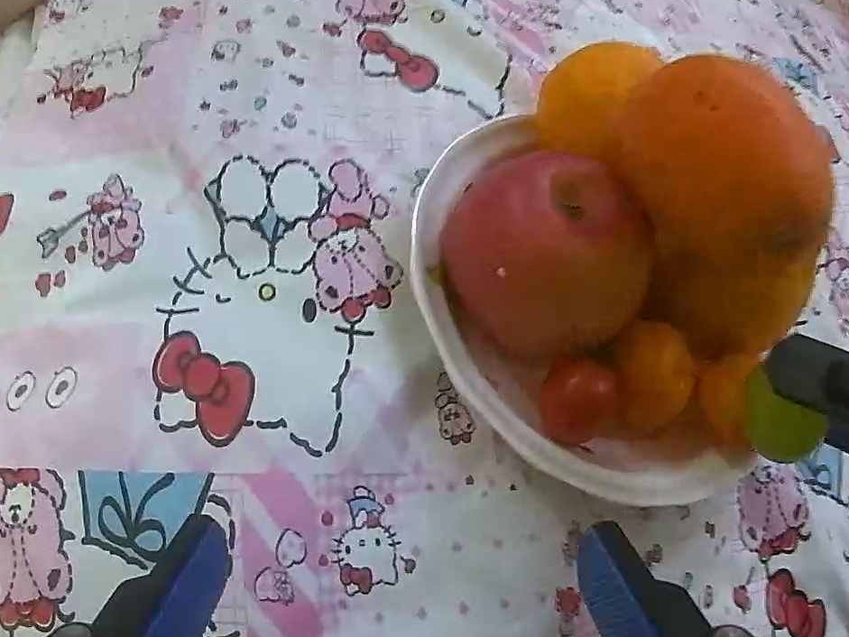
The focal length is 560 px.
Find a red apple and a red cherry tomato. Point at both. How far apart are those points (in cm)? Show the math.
Red apple: at (544, 239), depth ≈ 17.7 cm
Red cherry tomato: at (579, 393), depth ≈ 19.6 cm
Gap in the image plane ≈ 5.5 cm
Depth gap = 19.6 − 17.7 = 1.9 cm
Total distance = √(gap in the image plane² + depth gap²) = √(5.5² + 1.9²) = 5.8 cm
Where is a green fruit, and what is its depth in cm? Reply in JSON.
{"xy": [785, 430], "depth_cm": 14.7}
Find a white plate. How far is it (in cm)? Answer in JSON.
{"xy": [620, 471], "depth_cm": 20.5}
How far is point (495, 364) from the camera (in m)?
0.21
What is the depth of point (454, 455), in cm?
21.0
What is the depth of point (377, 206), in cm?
24.0
